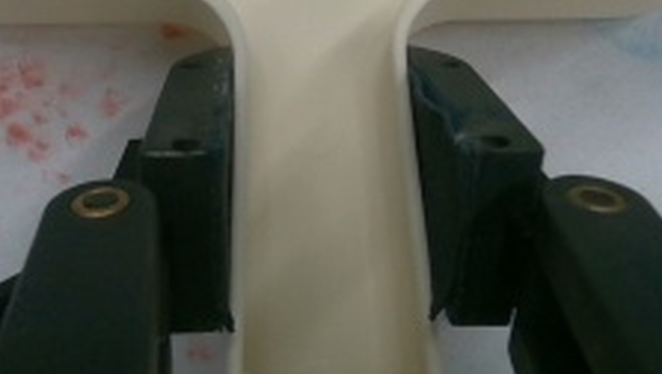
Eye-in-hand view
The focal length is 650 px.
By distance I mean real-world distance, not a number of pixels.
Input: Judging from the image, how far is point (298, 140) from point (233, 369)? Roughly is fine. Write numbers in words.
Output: thirty-six millimetres
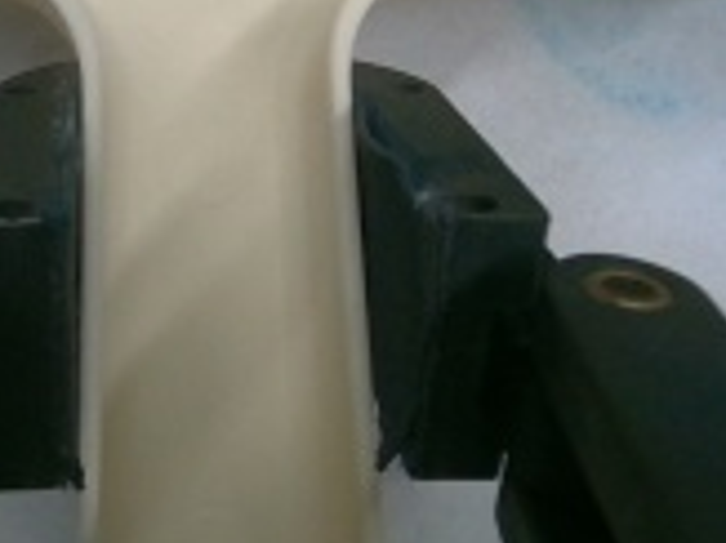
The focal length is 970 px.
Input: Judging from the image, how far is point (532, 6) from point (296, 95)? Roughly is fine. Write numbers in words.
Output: thirty-two millimetres
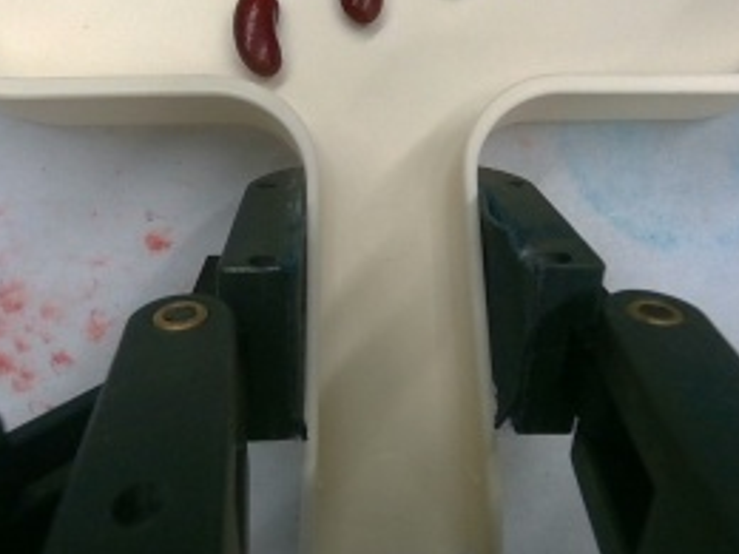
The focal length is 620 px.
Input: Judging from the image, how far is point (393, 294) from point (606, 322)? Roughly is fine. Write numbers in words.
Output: forty millimetres
